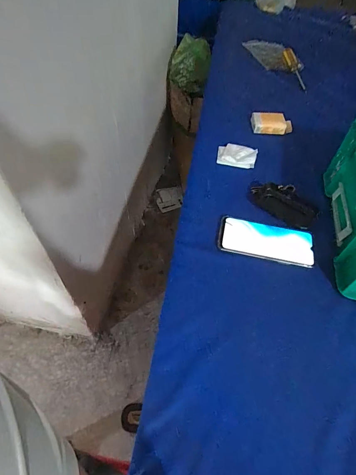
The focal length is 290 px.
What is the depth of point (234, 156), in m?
0.625
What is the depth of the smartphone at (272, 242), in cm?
50.9
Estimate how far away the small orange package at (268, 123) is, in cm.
70.4
